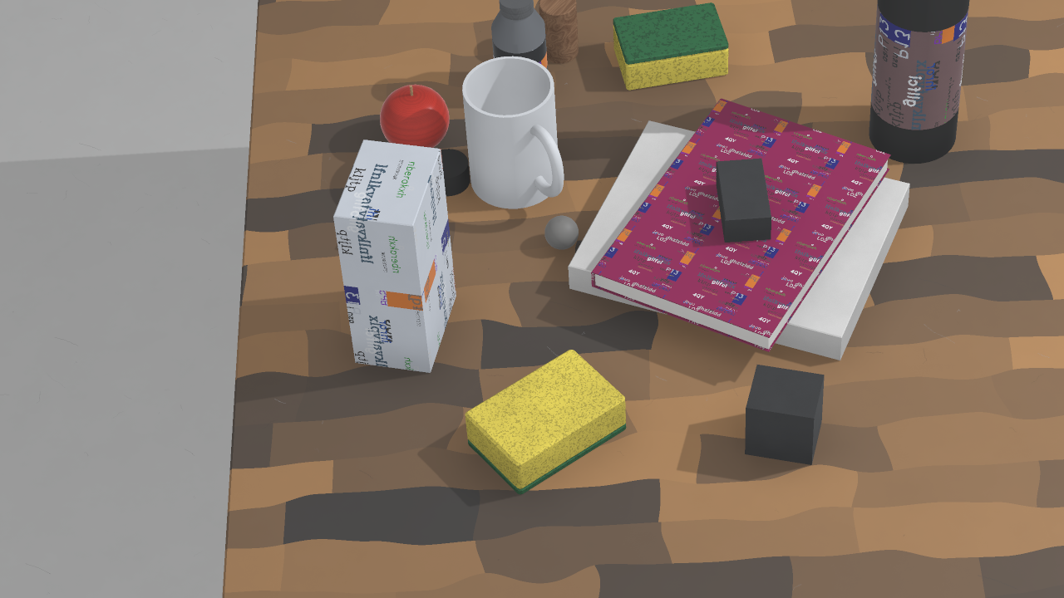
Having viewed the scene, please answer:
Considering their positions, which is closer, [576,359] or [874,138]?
[576,359]

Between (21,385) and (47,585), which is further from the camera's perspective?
(21,385)

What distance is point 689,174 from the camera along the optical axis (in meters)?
2.123

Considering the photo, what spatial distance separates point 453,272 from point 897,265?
0.371 metres

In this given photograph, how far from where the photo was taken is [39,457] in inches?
118.12

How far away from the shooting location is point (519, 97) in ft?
7.139

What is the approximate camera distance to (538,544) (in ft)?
6.295

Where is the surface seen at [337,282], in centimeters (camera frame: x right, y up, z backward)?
(-16.4, 1.4, -212.0)

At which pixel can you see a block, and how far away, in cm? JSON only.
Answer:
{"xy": [784, 414], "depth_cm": 192.4}

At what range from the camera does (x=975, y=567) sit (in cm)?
188.3

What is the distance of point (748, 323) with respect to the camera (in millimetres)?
2002

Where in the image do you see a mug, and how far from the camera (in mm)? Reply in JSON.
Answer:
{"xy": [512, 132], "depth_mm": 2106}

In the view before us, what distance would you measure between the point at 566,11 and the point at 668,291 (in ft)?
1.142

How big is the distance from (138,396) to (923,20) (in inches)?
52.07

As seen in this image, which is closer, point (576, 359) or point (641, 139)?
point (576, 359)

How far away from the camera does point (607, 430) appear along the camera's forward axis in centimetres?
197.6

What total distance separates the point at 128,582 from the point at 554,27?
95.5 cm

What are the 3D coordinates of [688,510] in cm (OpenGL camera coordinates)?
(12.1, -16.3, -193.4)

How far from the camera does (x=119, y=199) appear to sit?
3.299m
